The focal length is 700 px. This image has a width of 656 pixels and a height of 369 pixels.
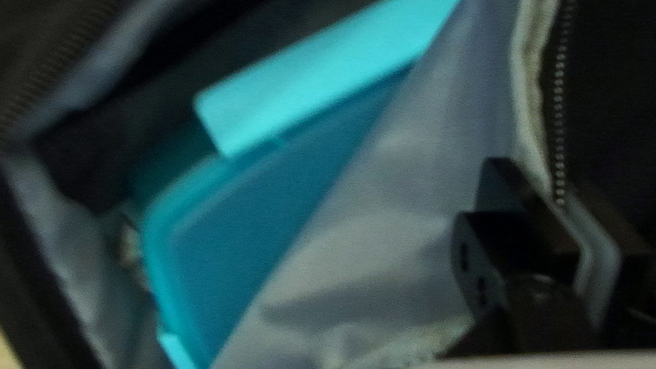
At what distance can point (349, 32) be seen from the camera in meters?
0.222

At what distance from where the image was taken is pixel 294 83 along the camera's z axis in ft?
0.716

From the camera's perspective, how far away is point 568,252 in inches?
4.81

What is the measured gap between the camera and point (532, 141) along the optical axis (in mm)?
146

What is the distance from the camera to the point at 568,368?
8.1 cm

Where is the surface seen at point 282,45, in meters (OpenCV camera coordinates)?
(-0.015, -0.044, 0.219)

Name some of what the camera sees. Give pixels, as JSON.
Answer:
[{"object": "lighter turquoise latch", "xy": [255, 219]}]

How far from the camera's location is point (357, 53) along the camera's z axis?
0.726 feet

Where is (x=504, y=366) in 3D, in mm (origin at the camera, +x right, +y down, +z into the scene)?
(20, 21, 81)

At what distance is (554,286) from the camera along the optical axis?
0.389 feet

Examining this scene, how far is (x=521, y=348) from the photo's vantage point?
0.105 meters

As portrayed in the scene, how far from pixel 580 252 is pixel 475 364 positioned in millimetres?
50
